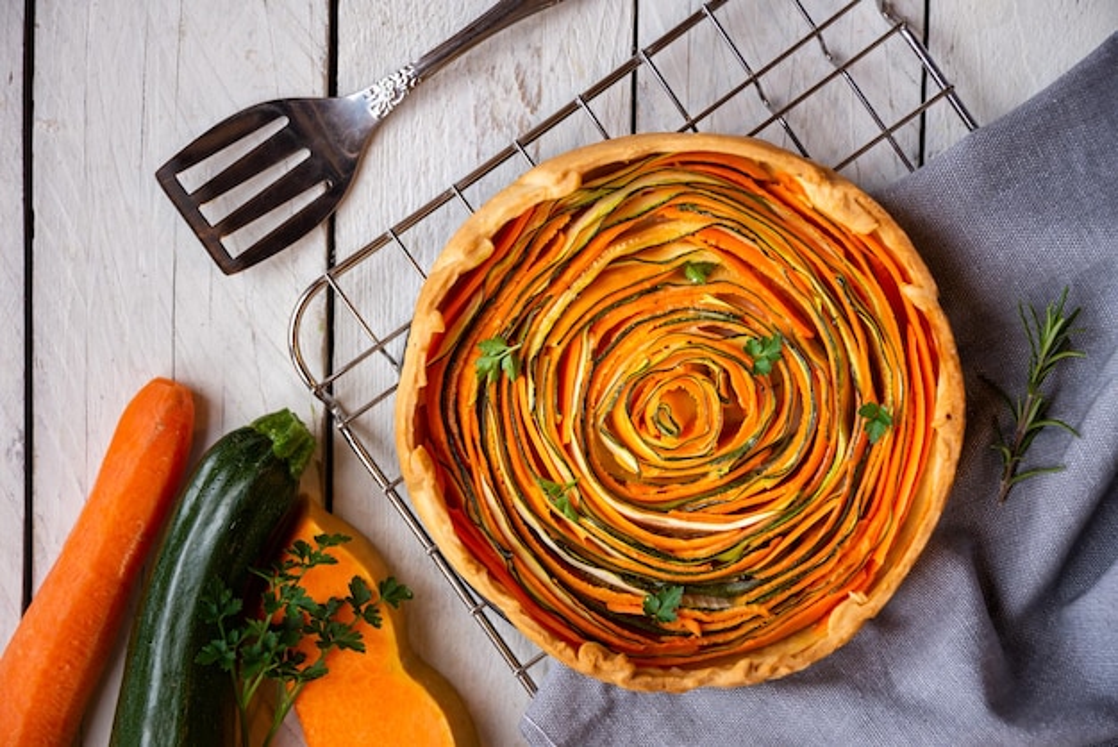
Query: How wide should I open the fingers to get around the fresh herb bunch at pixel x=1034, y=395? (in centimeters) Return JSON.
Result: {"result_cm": 3.9}
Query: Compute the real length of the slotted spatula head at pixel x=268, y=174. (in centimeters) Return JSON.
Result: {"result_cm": 9.6}
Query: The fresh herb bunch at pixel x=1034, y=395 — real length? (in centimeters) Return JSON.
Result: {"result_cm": 9.2}
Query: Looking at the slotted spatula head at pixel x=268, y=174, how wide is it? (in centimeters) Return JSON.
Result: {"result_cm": 6.2}
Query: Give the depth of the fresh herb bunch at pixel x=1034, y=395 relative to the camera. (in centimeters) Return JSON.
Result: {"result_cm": 79.4}
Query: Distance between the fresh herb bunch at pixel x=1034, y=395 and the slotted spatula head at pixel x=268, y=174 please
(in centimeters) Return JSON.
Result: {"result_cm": 34.9}
